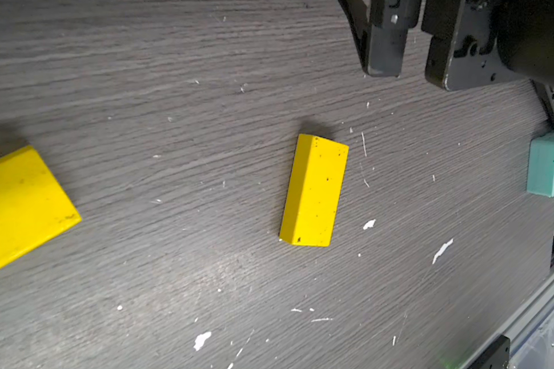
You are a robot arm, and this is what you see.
> Give me a length estimate for the small yellow block @ (321, 153).
[A] 2.4 inches
[B] 1.2 inches
A
> Could a parallel gripper set to 2 inches close around the small yellow block @ (321, 153)?
[A] No
[B] Yes
B
> What's the camera's distance to the light blue block @ (553, 149)?
[A] 28.4 inches
[B] 9.9 inches
[C] 16.8 inches
C
